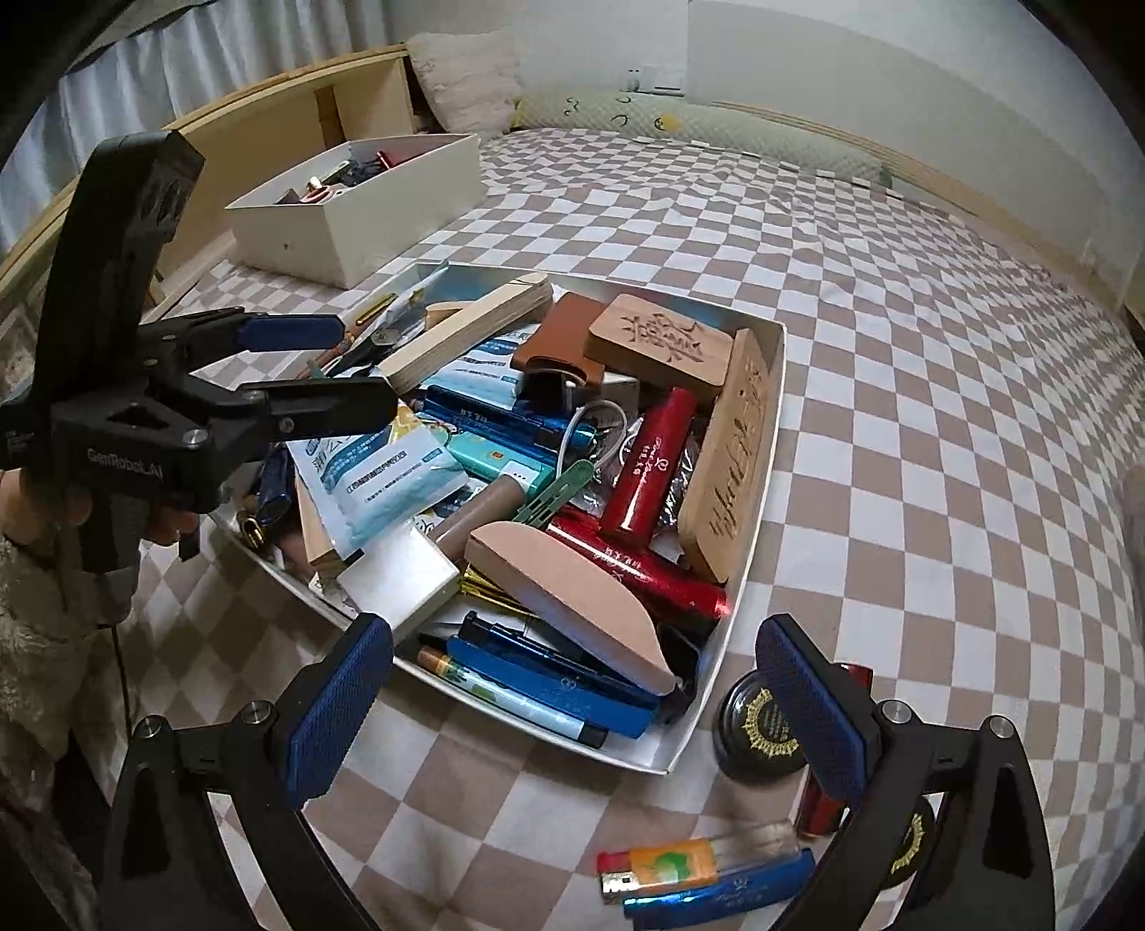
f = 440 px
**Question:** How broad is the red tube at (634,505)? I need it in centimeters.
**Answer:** 2.2 centimeters

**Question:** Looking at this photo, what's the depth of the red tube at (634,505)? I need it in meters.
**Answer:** 0.180 meters, roughly.

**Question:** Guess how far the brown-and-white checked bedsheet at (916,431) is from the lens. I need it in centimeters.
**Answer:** Roughly 25.2 centimeters from the viewpoint.

